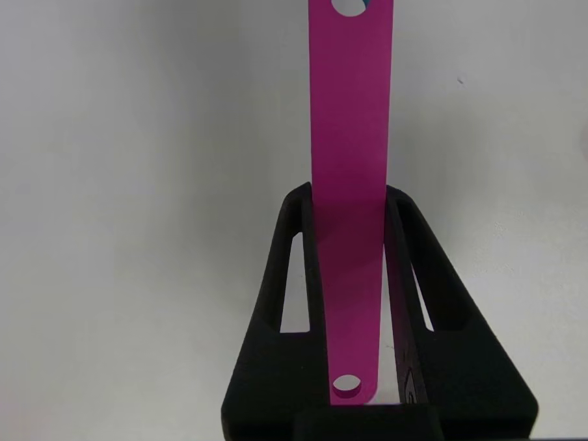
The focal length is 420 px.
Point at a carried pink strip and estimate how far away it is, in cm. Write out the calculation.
Pixel: (350, 116)
Edges: (312, 195), (386, 195)
Apparent size = 386 - 312 = 74 px
Physical size: about 2.1 cm
Depth = focal length * physical size / apparent size = 420 * 2.1 / 74 = 11.9 cm
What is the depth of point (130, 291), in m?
0.181
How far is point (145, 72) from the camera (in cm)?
16.2
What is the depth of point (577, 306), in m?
0.163
